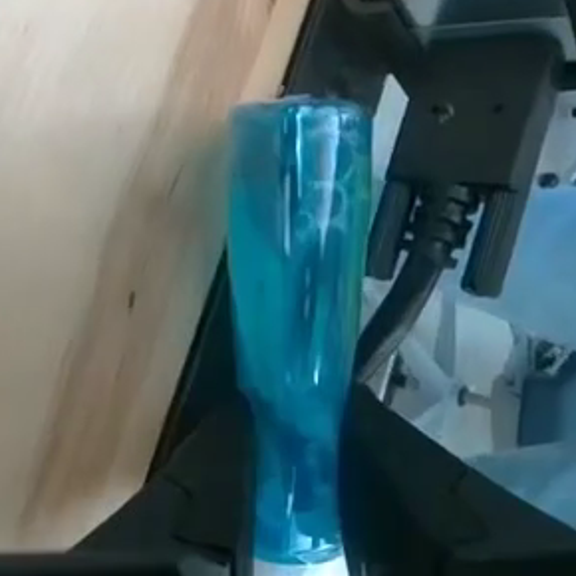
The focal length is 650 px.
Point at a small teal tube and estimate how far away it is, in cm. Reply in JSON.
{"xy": [300, 136], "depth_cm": 7.7}
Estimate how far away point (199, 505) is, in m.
0.07
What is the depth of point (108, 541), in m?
0.06
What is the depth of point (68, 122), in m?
0.08
